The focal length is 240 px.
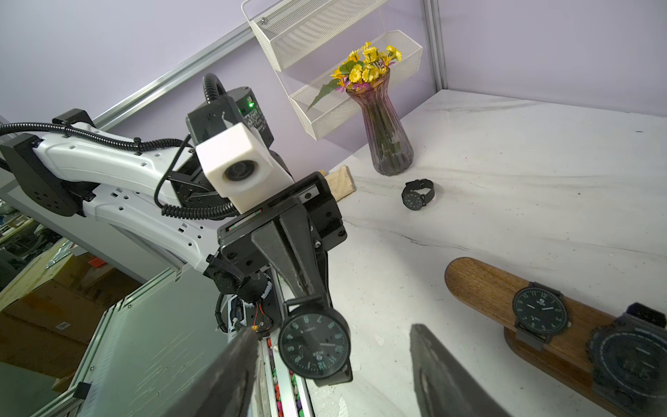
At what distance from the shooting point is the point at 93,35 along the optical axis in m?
0.445

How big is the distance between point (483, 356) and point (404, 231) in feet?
0.714

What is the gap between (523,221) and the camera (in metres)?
0.381

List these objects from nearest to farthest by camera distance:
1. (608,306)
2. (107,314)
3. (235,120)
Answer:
(235,120), (608,306), (107,314)

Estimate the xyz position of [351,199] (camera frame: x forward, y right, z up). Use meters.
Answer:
(0.600, 0.044, 0.021)

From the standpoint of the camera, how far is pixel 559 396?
24.8 centimetres

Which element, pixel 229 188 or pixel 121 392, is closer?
pixel 229 188

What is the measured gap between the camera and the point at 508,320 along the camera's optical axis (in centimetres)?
24.1

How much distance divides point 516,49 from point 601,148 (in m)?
0.295

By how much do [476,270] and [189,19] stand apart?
0.678 metres

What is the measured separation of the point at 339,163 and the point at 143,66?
20.96 inches

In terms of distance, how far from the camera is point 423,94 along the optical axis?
80.1 cm

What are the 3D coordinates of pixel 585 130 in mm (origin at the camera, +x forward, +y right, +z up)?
(442, 468, 135)

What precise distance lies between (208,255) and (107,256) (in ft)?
1.682

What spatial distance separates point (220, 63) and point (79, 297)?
4.237 feet

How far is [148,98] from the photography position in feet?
1.683

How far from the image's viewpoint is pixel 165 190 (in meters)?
0.282

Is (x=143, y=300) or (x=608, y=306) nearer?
(x=608, y=306)

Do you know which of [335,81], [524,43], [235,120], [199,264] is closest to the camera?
[235,120]

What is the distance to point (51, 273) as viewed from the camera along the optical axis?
1.041m

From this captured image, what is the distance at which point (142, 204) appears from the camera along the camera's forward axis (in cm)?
37.1

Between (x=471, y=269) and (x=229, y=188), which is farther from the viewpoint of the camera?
(x=471, y=269)

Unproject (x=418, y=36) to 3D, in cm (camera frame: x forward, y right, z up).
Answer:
(71.0, 25.7, 48.8)
